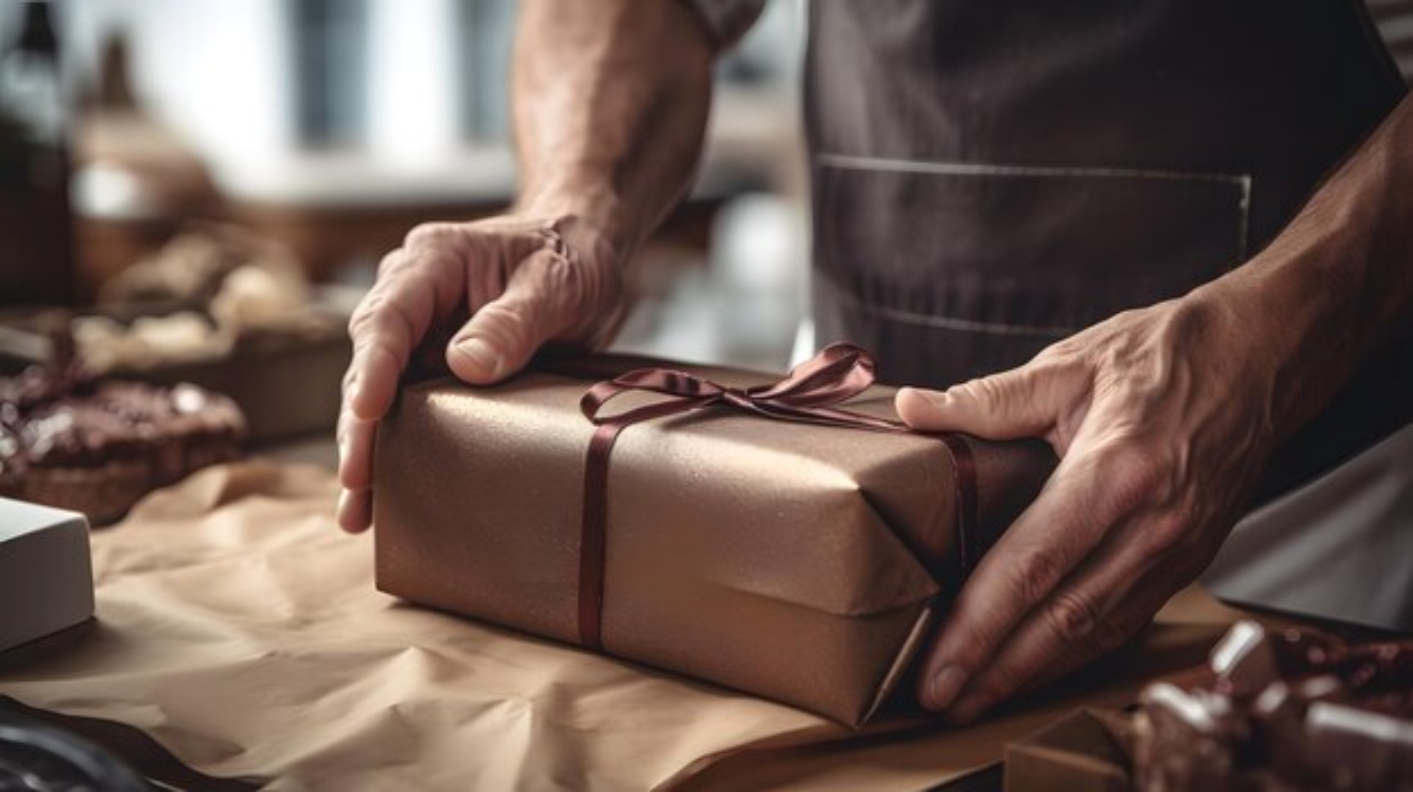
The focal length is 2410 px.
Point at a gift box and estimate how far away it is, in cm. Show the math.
Position in the image: (694, 515)
Edges: (375, 488), (985, 542)
Size in pixels = sqrt((985 - 375)^2 + (542 - 488)^2) = 612 px
True size: about 21.5 cm
Distance from the camera = focal length * true size / size in pixels = 2410 * 21.5 / 612 = 84.7 cm
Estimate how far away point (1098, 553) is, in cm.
83.8
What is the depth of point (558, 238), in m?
1.03
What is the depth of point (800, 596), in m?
0.81
